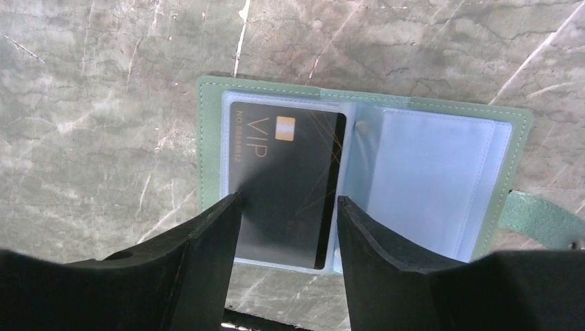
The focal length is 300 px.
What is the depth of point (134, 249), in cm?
8.0
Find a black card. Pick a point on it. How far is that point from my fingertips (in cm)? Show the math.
Where the fingertips would meet: at (286, 201), depth ≈ 14.9 cm
Black card: at (285, 138), depth ≈ 14.6 cm
Forward = object depth - fingertip depth = 14.6 - 14.9 = -0.3 cm
Right of the fingertips ≈ 0.0 cm
Down from the fingertips ≈ -3.1 cm
Distance = √(forward² + right² + down²) = √((-0.3)² + 0.0² + (-3.1)²) = 3.1 cm
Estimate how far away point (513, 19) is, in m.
0.13
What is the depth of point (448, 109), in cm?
14.3
